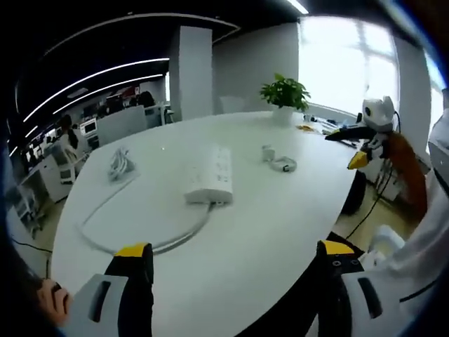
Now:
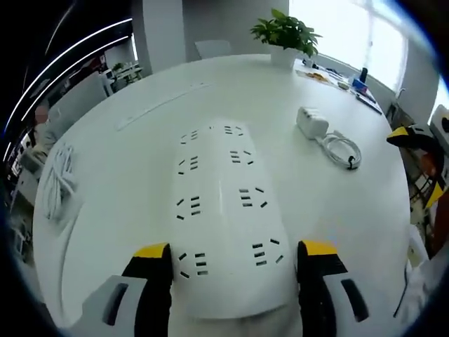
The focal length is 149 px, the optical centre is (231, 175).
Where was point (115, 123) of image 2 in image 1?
[160, 146]
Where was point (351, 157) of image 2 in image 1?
[286, 165]
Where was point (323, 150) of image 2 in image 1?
[270, 164]
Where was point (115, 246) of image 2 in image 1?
[160, 186]
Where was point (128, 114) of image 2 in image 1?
[169, 143]
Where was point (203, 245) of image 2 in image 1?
[202, 175]
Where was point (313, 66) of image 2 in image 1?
[312, 119]
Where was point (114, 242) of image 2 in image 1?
[160, 185]
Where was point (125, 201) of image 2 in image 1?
[170, 174]
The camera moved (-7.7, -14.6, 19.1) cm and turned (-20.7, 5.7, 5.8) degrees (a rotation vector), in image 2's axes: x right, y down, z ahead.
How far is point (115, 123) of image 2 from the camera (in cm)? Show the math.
Match in image 1: (160, 146)
Lens distortion: too large to triangulate
Depth by eye ≈ 27.5 cm
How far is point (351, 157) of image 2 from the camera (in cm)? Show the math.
Match in image 1: (286, 165)
Lens distortion: too large to triangulate
Depth by eye ≈ 16.4 cm
